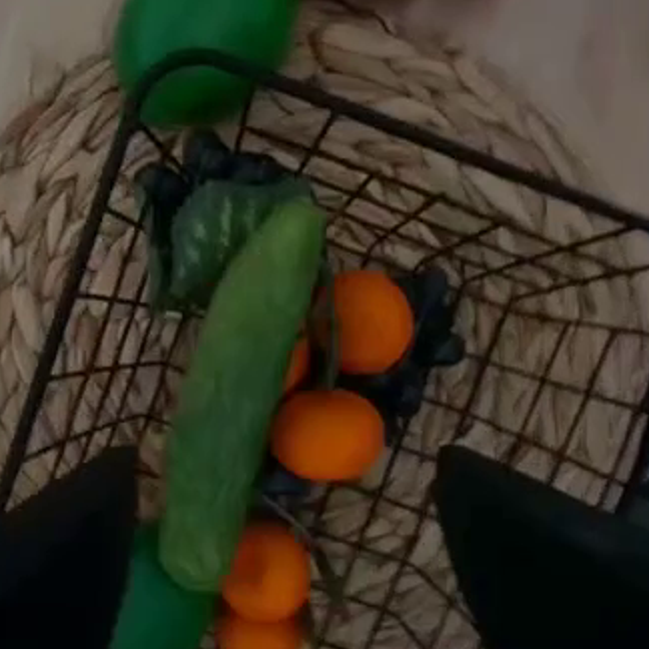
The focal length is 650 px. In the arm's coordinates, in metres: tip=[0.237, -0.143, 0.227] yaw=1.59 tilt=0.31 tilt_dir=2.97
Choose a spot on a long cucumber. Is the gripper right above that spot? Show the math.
Long cucumber: at (235, 389)
Spot straight below the gripper: (247, 405)
Gap right in the picture ~ -0.004 m
Gap up in the picture ~ 0.006 m
Picture right, in the arm's axes = (cos(yaw), sin(yaw)) = (cos(1.59), sin(1.59)) = (-0.019, 1.000)
Picture up, in the arm's axes = (-sin(yaw), cos(yaw)) = (-1.000, -0.019)
Move = gap right * picture right + gap up * picture up = -0.004 * (-0.019, 1.000) + 0.006 * (-1.000, -0.019) = (-0.006, -0.004) m
Target = tip + move = (0.237, -0.143) + (-0.006, -0.004) = (0.231, -0.147) m
Length of the move = sqrt((-0.006)**2 + (-0.004)**2) = 0.007 m
Lined up (within 0.02 m)? 0.007 < 0.02, so yes
